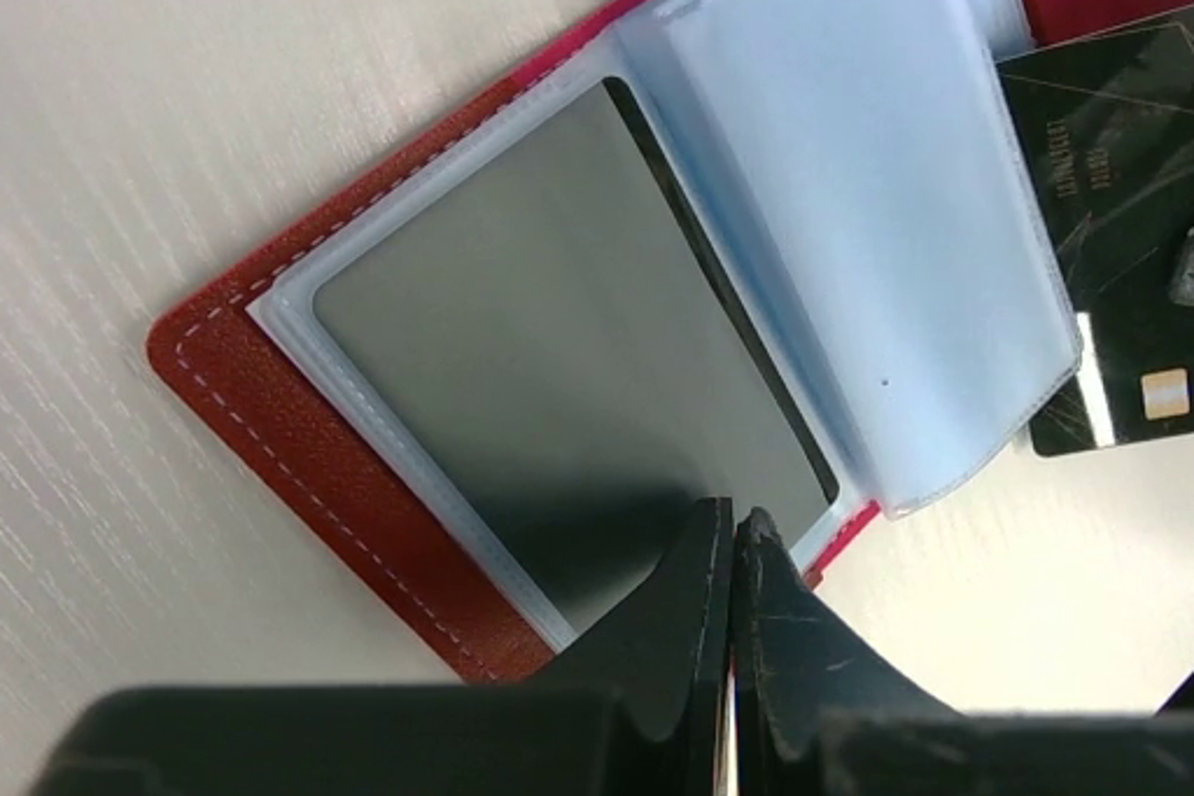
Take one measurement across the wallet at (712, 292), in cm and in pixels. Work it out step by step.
Physical span ≈ 12.6 cm
Opposite edges: (334, 549), (1000, 97)
Span in pixels = √((1000 - 334)² + (549 - 97)²) = 805 px
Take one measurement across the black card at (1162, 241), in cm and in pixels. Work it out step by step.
Physical span ≈ 8.0 cm
Opposite edges: (1143, 23), (1180, 432)
Span in pixels = √((1180 - 1143)² + (432 - 23)²) = 411 px
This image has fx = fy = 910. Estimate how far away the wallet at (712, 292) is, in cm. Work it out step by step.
Depth = focal length × physical span / span in pixels = 910 × 12.6 / 805 = 14.2 cm
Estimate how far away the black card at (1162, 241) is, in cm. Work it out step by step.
Depth = focal length × physical span / span in pixels = 910 × 8.0 / 411 = 17.7 cm
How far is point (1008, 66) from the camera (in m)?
0.162
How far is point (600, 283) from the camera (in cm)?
13.1
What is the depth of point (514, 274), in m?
0.124
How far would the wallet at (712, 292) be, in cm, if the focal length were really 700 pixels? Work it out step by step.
Depth = focal length × physical span / span in pixels = 700 × 12.6 / 805 = 11.0 cm
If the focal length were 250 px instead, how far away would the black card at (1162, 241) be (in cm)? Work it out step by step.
Depth = focal length × physical span / span in pixels = 250 × 8.0 / 411 = 4.9 cm
